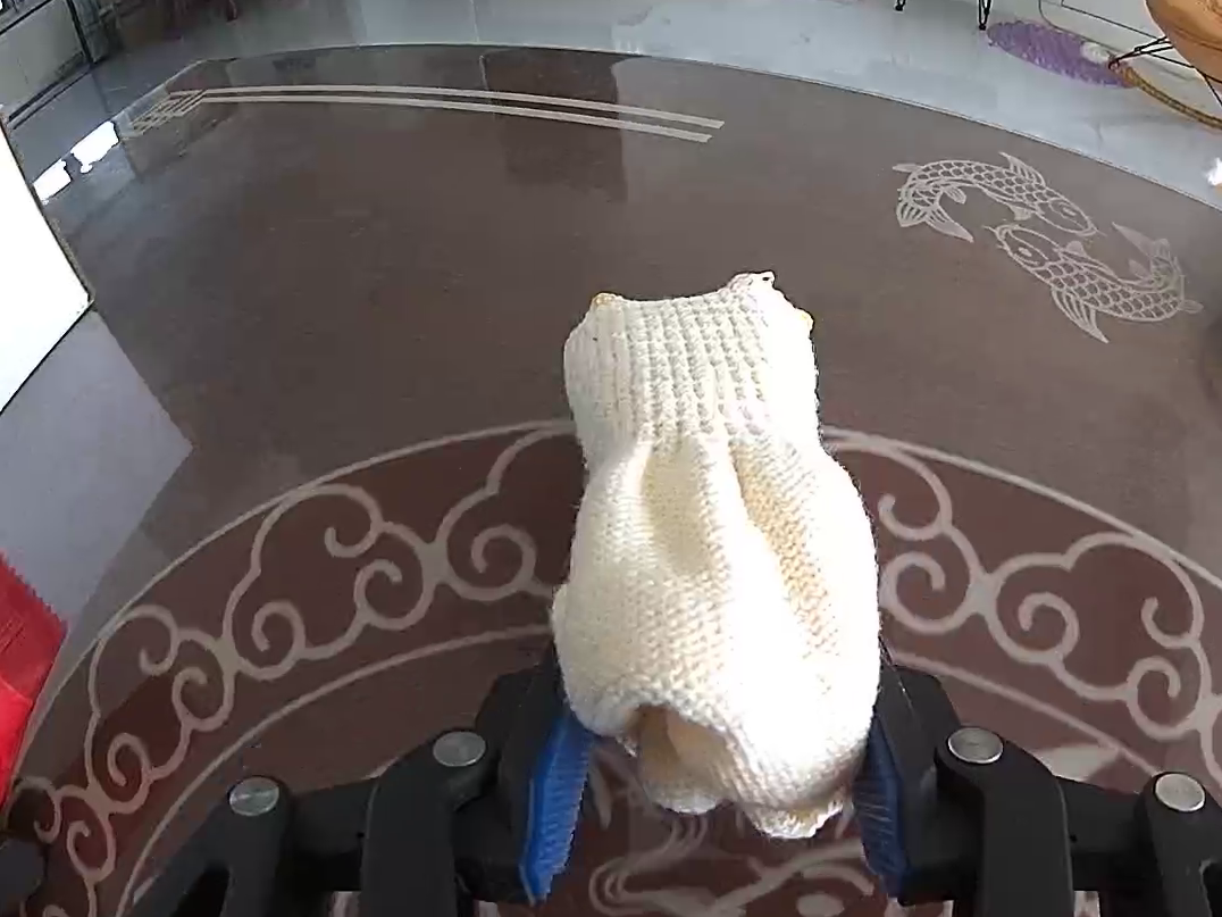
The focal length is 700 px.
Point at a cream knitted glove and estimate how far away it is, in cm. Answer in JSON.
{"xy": [714, 566], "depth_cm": 8.6}
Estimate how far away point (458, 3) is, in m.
2.17
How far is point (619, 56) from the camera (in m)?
0.32
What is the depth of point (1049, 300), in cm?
19.3
